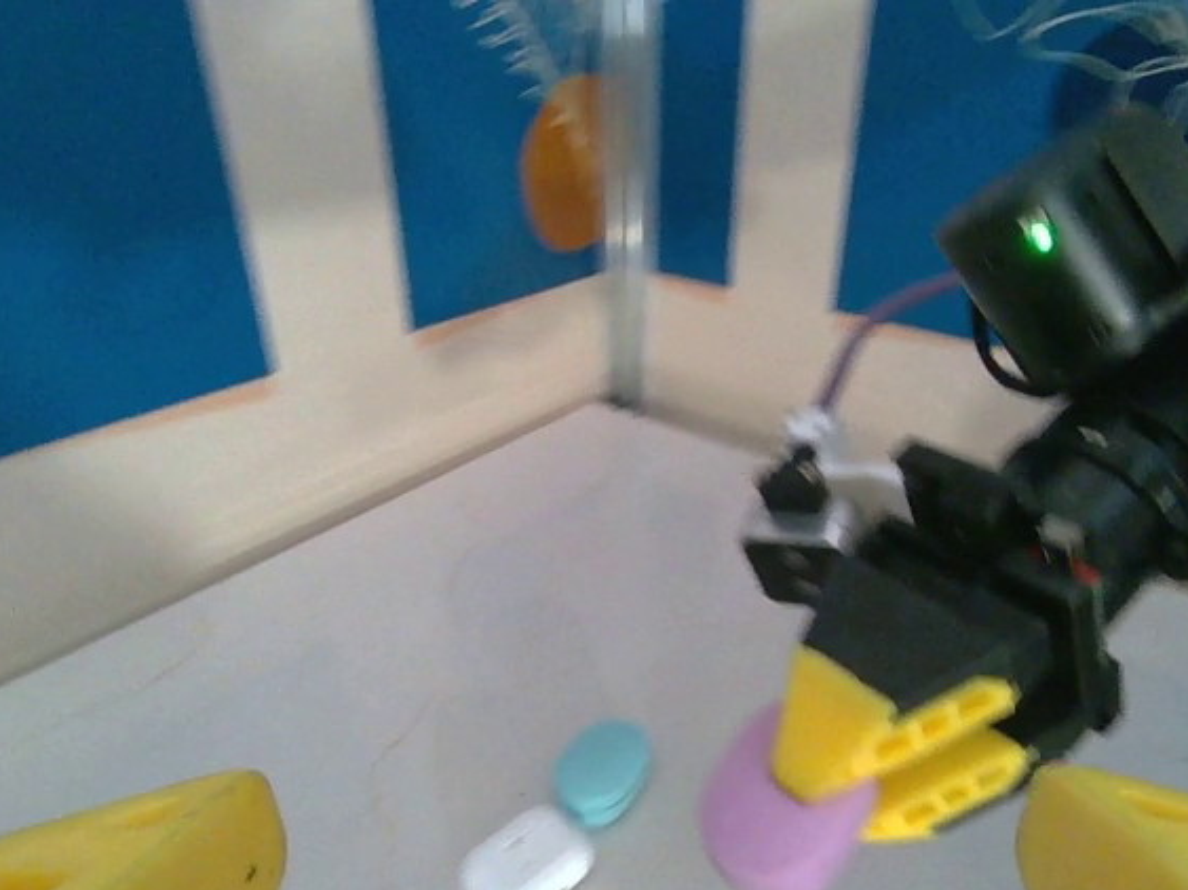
Question: Quick one: depth of the teal case located at 600,772 in cm?
Answer: Approximately 42.2 centimeters.

Question: Straight-line distance, the white case located at 524,869 to the teal case located at 600,772 in cm?
Answer: Approximately 6.4 centimeters.

Question: How far from the camera would you say the white case located at 524,869 is in cm?
Answer: Approximately 37.5 centimeters.

Question: How broad is the teal case located at 600,772 in cm?
Answer: Approximately 6.0 centimeters.

